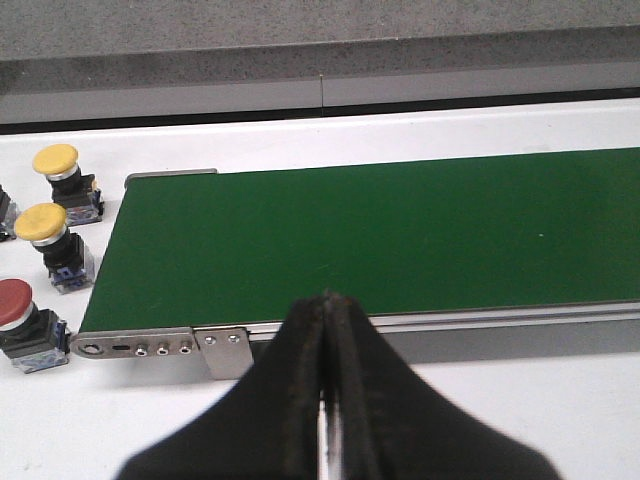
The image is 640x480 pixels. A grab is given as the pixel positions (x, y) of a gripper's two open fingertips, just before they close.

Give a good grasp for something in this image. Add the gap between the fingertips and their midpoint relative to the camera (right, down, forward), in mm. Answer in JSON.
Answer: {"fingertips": [[20, 264], [91, 225]], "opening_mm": 59, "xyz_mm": [-217, 22, 406]}

